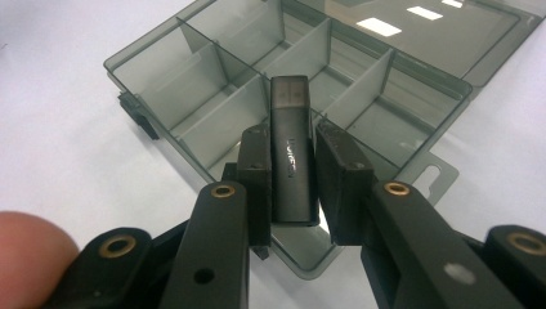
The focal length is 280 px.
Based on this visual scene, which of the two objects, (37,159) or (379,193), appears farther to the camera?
(37,159)

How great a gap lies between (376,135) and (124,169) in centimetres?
17.5

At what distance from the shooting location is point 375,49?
6.70 inches

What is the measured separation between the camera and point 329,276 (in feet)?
0.48

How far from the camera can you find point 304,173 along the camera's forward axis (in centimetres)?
10.1

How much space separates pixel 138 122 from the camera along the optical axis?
0.19m

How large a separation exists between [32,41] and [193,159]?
0.28 metres

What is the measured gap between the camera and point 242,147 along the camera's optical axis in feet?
0.30

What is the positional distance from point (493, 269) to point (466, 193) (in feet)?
0.38

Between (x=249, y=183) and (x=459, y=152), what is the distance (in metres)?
0.15

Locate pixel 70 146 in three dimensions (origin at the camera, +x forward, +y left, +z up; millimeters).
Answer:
(216, 157, 6)

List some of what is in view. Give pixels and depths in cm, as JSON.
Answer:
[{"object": "black USB-type stick", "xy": [290, 102], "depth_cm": 12.1}]

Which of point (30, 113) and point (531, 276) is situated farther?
point (30, 113)

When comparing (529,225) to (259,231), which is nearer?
(259,231)

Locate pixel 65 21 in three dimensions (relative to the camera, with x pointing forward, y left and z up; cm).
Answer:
(30.5, 22.8, 14.6)

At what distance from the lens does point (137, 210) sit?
0.592 ft

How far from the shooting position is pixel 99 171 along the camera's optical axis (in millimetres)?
200

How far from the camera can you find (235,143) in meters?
0.19
